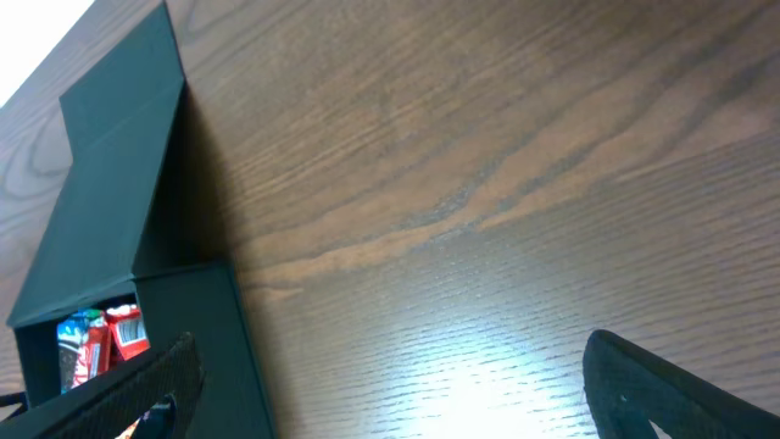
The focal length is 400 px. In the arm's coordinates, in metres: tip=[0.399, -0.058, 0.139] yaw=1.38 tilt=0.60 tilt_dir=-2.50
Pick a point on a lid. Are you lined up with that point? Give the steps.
Lid: at (120, 103)
Where the gripper would land if lowered straight down: (504, 270)
Offset right in the picture: about -0.376 m
Offset up in the picture: about 0.136 m
Picture right, in the arm's axes = (cos(yaw), sin(yaw)) = (cos(1.38), sin(1.38)) = (0.190, 0.982)
Picture up, in the arm's axes = (-sin(yaw), cos(yaw)) = (-0.982, 0.190)
Move = offset right * picture right + offset up * picture up = -0.376 * (0.190, 0.982) + 0.136 * (-0.982, 0.190) = (-0.205, -0.343) m
Target = tip + move = (0.399, -0.058) + (-0.205, -0.343) = (0.194, -0.401) m
Distance to move = sqrt((-0.205)^2 + (-0.343)^2) = 0.400 m
Lined up (within 0.02 m)? 0.400 >= 0.02, so no
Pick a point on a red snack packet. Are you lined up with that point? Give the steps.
Red snack packet: at (126, 322)
Where the gripper would land if lowered straight down: (504, 270)
Offset right in the picture: about -0.298 m
Offset up in the picture: about -0.063 m
Picture right, in the arm's axes = (cos(yaw), sin(yaw)) = (cos(1.38), sin(1.38)) = (0.190, 0.982)
Picture up, in the arm's axes = (-sin(yaw), cos(yaw)) = (-0.982, 0.190)
Move = offset right * picture right + offset up * picture up = -0.298 * (0.190, 0.982) + (-0.063) * (-0.982, 0.190) = (0.005, -0.305) m
Target = tip + move = (0.399, -0.058) + (0.005, -0.305) = (0.404, -0.363) m
Distance to move = sqrt(0.005^2 + (-0.305)^2) = 0.305 m
Lined up (within 0.02 m)? 0.305 >= 0.02, so no
